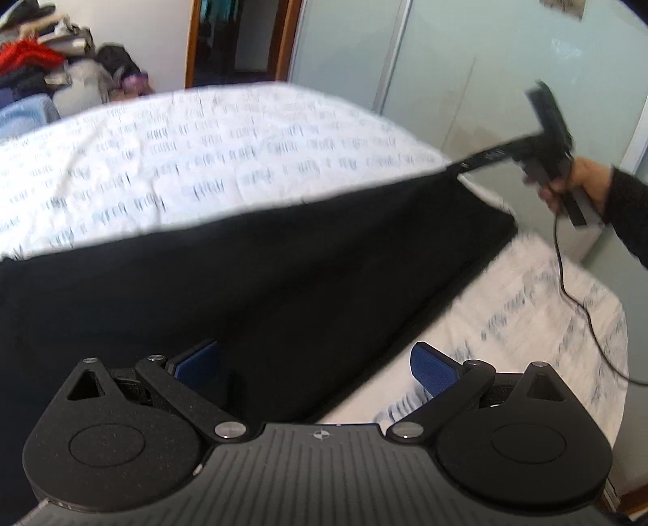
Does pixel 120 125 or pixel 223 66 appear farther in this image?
pixel 223 66

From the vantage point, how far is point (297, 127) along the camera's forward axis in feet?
1.442

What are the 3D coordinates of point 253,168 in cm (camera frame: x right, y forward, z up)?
(-7.5, 32.3, 11.7)

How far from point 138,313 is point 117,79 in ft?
7.141

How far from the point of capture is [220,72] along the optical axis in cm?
315.3

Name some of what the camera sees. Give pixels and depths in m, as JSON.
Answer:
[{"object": "white bedspread", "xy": [242, 153], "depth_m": 0.346}, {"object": "open doorway", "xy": [235, 41], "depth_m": 2.988}]

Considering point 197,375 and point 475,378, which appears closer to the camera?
point 475,378

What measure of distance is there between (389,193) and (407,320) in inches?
6.72

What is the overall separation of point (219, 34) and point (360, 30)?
127.24 inches

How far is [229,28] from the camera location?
2.818m

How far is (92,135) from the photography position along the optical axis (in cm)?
34.5

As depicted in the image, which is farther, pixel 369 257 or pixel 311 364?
pixel 369 257

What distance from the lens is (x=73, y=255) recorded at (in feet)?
0.523

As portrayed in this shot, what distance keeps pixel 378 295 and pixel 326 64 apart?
48.97 inches

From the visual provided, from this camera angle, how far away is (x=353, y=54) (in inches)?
35.99

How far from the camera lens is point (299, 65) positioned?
124.9 cm

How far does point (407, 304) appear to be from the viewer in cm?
21.2

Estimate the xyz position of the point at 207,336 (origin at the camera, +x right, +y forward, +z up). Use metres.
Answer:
(-0.065, 0.163, -0.036)
